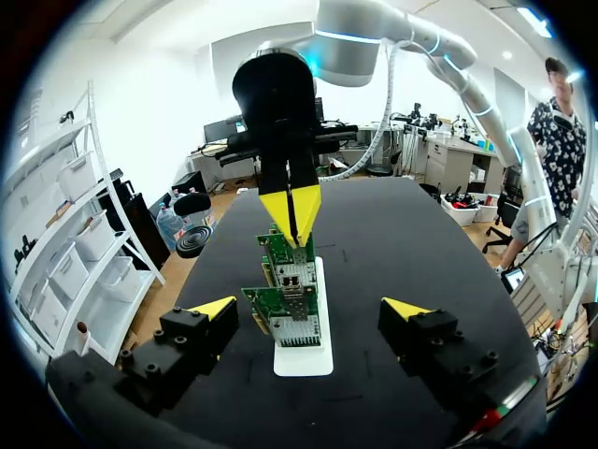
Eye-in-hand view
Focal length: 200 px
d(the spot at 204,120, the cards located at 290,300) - 3.50 m
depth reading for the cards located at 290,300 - 0.16 m
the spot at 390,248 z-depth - 0.40 m
